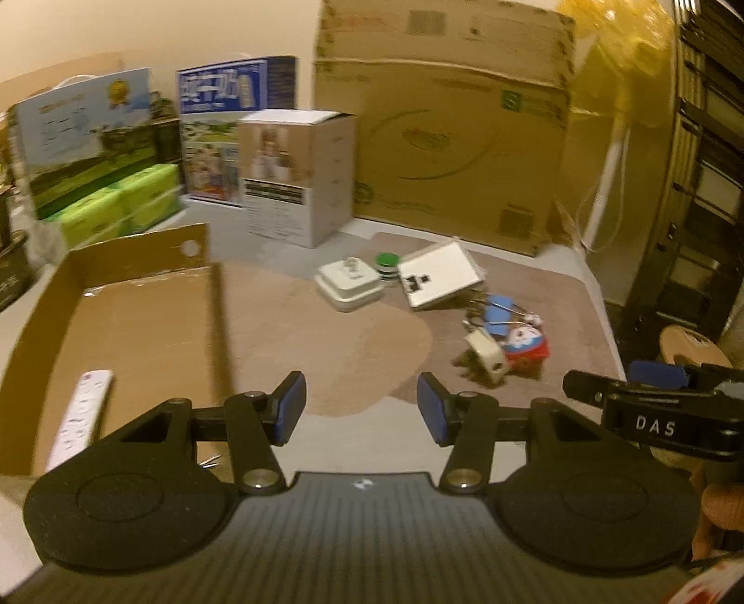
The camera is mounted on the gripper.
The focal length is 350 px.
Q1. Would you say the white flat box at x=440, y=272 is farther from the viewer than the white remote at x=82, y=414, or closer to the viewer?
A1. farther

Q2. To get the white square charger at x=350, y=284 to the white remote at x=82, y=414, which way does it have to go in the frame: down or up?
A2. down

Q3. Horizontal position check: is the white product box at x=298, y=177 right or left of the white flat box at x=440, y=272 in the image?
A3. left

Q4. If the gripper fingers can only open to 3 cm, is the white square charger at x=350, y=284 narrow enough to fit between them?
A4. No.

Q5. In the wrist camera image, does the big cardboard carton at x=447, y=130 need to be moved right or left to be at the open cardboard tray at x=214, y=298?
A5. left

Q6. For a robot that picked up the green-capped tin at x=387, y=265, which way would it carry it to reach the open cardboard tray at x=214, y=298, left or right in the frame?
A6. left

Q7. What camera-frame translation would place the white remote at x=82, y=414 exactly where the white plug adapter at x=485, y=358 is (left/right, up/down, forward/back)? In centimetres, please.
A7. right by 34.9, then up by 4.9, then forward by 7.0

